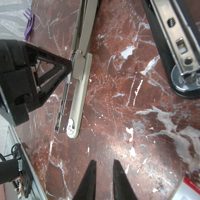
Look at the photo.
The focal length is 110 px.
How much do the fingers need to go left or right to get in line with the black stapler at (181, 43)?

right 6.6 centimetres

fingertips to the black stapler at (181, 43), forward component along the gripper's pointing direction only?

4.1 centimetres

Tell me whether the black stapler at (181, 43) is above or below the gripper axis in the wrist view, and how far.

up 8.5 centimetres

